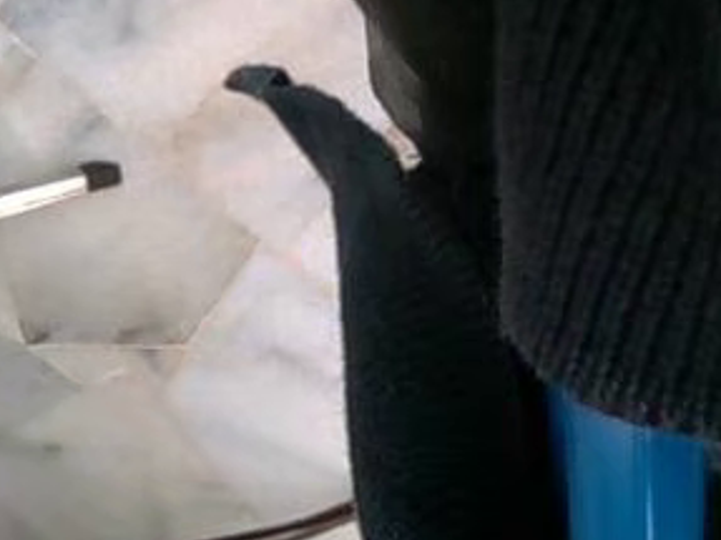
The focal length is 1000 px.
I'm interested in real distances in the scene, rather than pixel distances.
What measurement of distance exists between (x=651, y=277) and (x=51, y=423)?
117.0 cm

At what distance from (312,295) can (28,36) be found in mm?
351

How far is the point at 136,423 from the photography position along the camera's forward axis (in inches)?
44.02

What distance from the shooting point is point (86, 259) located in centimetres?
104.3

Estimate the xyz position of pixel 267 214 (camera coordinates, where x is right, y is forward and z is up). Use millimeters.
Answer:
(-83, 949, 52)

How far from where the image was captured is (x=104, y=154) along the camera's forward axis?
38.63 inches

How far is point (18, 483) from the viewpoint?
122.0 cm

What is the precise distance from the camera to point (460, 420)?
94 millimetres

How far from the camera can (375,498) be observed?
9.9 cm

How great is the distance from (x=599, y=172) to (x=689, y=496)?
0.102 feet

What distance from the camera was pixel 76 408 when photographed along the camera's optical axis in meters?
1.137

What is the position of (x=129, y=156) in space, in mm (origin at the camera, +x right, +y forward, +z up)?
(-213, 972, 107)

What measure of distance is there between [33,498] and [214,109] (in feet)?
1.850

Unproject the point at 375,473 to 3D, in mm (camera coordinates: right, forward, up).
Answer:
(2, 100, -20)

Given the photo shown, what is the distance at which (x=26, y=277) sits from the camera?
1.079 m

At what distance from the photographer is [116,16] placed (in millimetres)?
912
